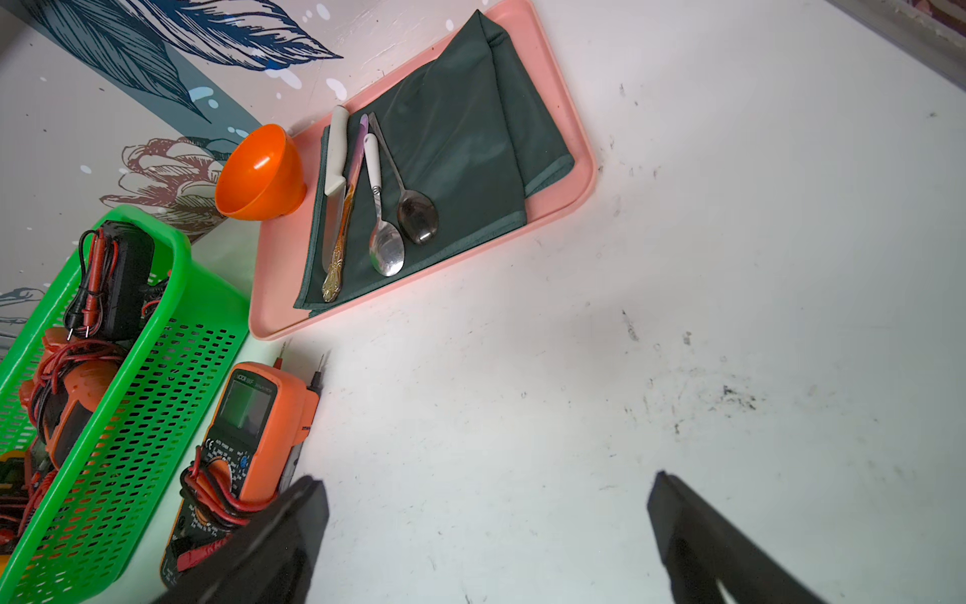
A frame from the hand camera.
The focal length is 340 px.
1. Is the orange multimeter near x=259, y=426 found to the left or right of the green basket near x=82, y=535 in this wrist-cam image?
right
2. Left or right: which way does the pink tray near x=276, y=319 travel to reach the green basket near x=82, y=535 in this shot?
left
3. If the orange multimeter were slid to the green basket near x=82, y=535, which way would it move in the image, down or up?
down
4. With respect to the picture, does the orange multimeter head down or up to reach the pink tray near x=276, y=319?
up
